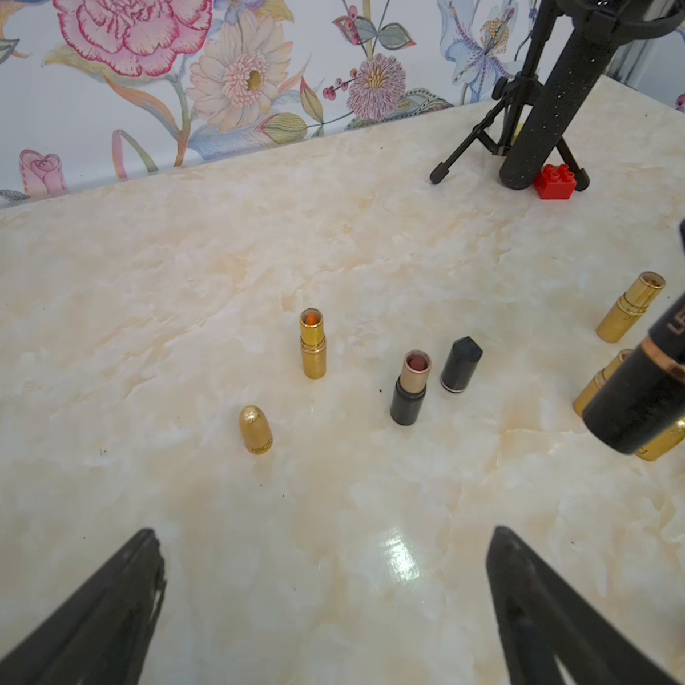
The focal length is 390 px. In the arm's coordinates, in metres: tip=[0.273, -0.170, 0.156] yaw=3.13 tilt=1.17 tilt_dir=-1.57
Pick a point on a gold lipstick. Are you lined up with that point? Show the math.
Gold lipstick: at (314, 346)
Where the gripper would land if lowered vertically: (330, 621)
Error right in the image: about -0.010 m
Error up in the image: about 0.145 m
Image right, in the arm's axes = (cos(yaw), sin(yaw)) = (cos(3.13), sin(3.13)) = (-1.000, 0.012)
Image up, in the arm's axes = (-sin(yaw), cos(yaw)) = (-0.012, -1.000)
Move = error right * image right + error up * image up = -0.010 * (-1.000, 0.012) + 0.145 * (-0.012, -1.000) = (0.008, -0.145) m
Target = tip + move = (0.273, -0.170) + (0.008, -0.145) = (0.281, -0.315) m
Length of the move = sqrt(0.008^2 + (-0.145)^2) = 0.145 m
Lined up (within 0.02 m)? 0.145 >= 0.02, so no
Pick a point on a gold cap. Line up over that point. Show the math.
Gold cap: at (253, 422)
Where the gripper would land if lowered vertically: (330, 621)
Error right in the image: about -0.047 m
Error up in the image: about 0.093 m
Image right, in the arm's axes = (cos(yaw), sin(yaw)) = (cos(3.13), sin(3.13)) = (-1.000, 0.012)
Image up, in the arm's axes = (-sin(yaw), cos(yaw)) = (-0.012, -1.000)
Move = error right * image right + error up * image up = -0.047 * (-1.000, 0.012) + 0.093 * (-0.012, -1.000) = (0.046, -0.094) m
Target = tip + move = (0.273, -0.170) + (0.046, -0.094) = (0.319, -0.264) m
Length of the move = sqrt(0.046^2 + (-0.094)^2) = 0.105 m
Lined up already (within 0.02 m)? 0.105 >= 0.02, so no
